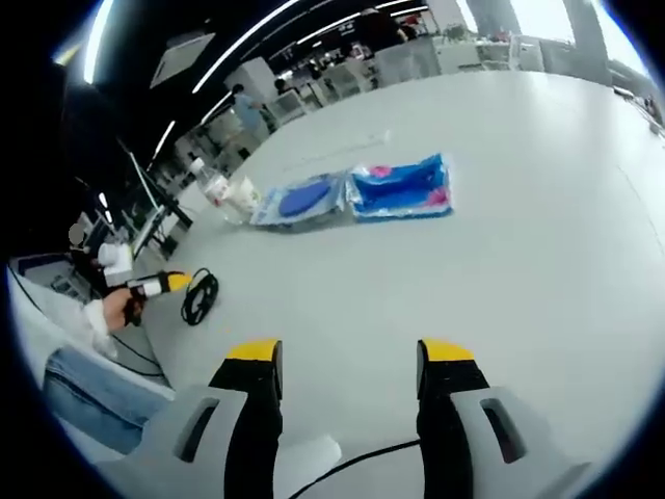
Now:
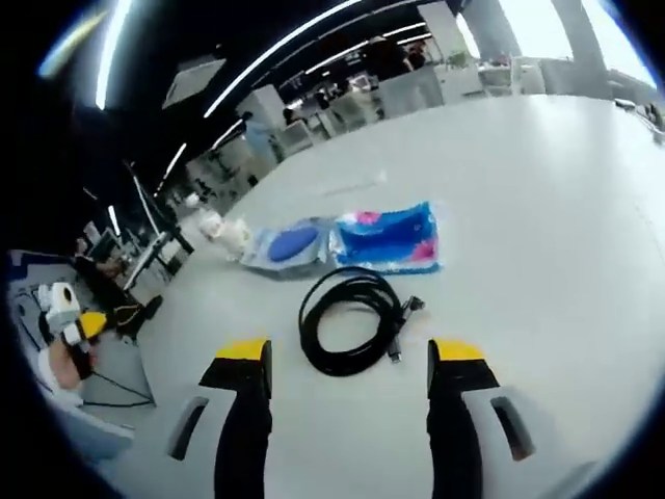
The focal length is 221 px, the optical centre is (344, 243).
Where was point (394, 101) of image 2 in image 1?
[389, 69]
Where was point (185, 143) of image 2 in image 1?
[174, 121]
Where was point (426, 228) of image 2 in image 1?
[437, 178]
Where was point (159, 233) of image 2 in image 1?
[158, 207]
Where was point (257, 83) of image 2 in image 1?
[246, 56]
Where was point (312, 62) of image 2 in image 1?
[303, 33]
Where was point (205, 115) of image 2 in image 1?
[193, 91]
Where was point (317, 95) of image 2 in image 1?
[308, 65]
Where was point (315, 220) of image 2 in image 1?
[324, 177]
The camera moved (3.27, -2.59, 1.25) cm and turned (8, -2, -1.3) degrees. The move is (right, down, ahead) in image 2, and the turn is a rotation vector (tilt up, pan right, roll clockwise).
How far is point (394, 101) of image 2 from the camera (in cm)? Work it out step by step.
In image 1: (389, 69)
Lens distortion: too large to triangulate
Estimated depth ≈ 128.0 cm
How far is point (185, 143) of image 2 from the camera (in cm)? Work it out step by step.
In image 1: (174, 121)
Lens distortion: too large to triangulate
Estimated depth ≈ 395.6 cm
